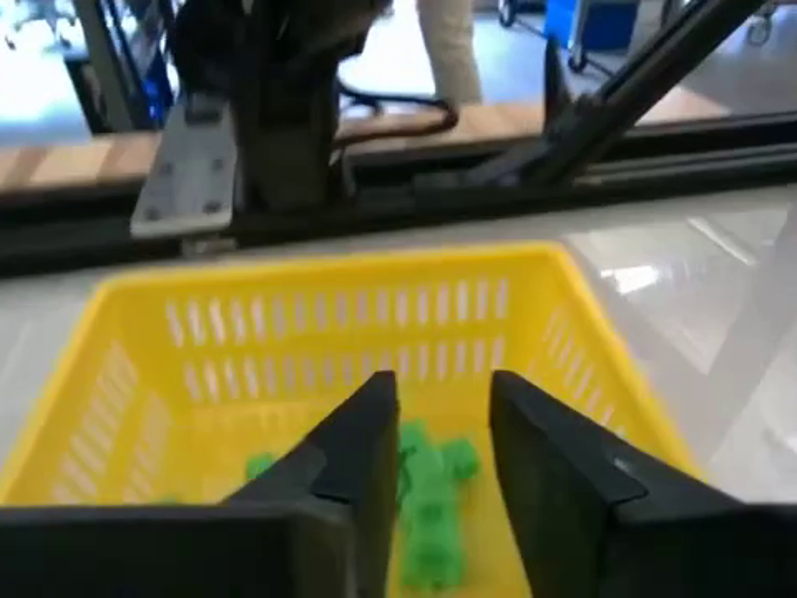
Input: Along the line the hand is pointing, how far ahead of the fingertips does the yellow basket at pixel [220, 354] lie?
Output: ~2.9 in
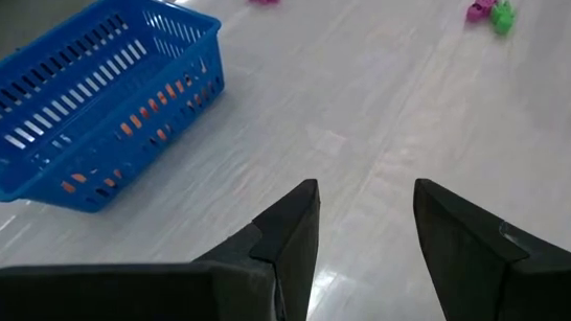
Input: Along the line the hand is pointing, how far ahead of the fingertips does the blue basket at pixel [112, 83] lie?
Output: ~6.2 in
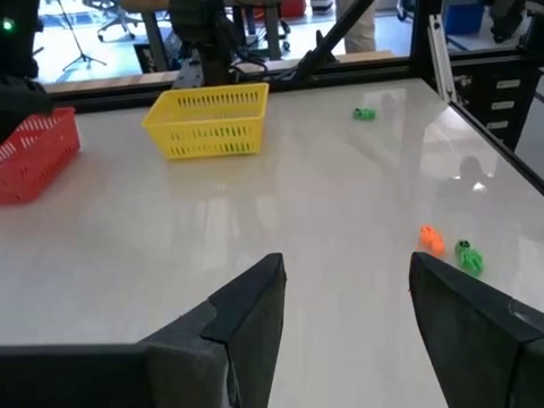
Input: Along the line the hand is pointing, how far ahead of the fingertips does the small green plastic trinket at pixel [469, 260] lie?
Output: ~6.9 in
